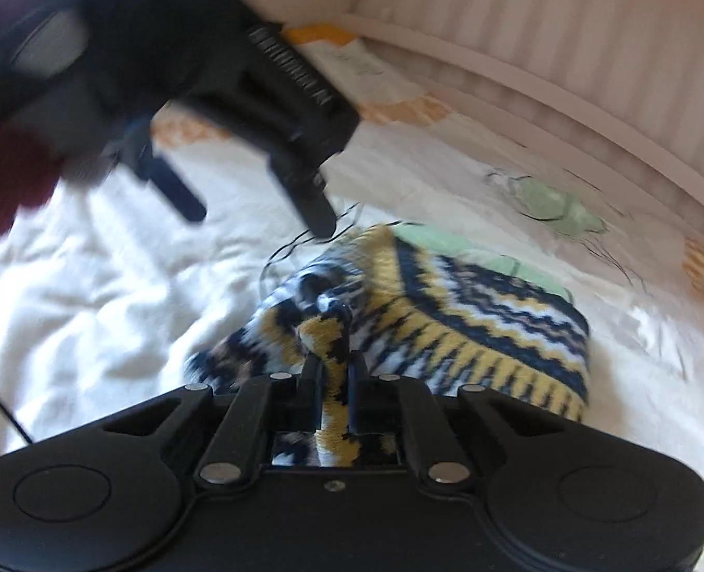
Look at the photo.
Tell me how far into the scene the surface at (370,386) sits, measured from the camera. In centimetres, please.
10 centimetres, roughly.
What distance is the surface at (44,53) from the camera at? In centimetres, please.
The depth is 7 centimetres.
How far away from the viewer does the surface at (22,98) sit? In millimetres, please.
That's 73 millimetres.
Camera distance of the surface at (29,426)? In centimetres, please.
Roughly 13 centimetres.
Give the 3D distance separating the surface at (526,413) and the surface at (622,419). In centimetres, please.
I'd say 27 centimetres.
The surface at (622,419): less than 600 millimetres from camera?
yes
